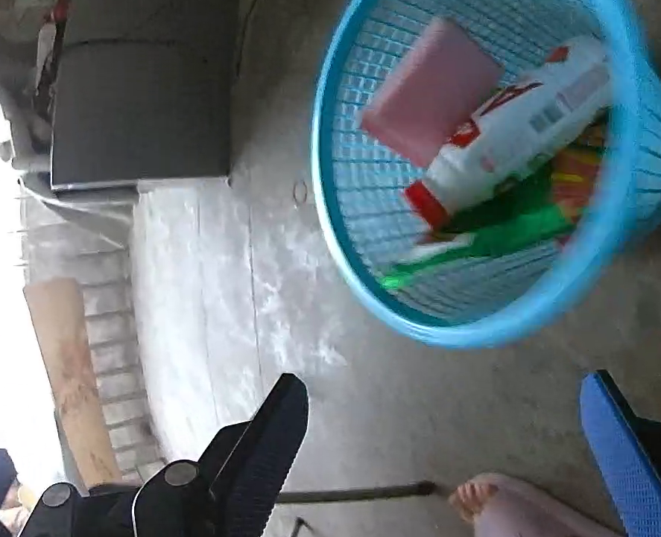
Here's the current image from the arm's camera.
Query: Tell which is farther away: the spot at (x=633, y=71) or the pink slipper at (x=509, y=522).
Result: That would be the pink slipper at (x=509, y=522).
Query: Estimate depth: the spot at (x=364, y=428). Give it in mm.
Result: Roughly 692 millimetres.
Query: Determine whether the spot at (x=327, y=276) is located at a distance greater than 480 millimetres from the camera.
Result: yes
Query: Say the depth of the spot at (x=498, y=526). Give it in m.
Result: That's 0.432 metres.
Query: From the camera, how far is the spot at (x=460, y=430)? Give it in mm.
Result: I'd estimate 536 millimetres.
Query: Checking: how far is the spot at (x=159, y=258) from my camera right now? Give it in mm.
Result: It's roughly 1504 millimetres from the lens.
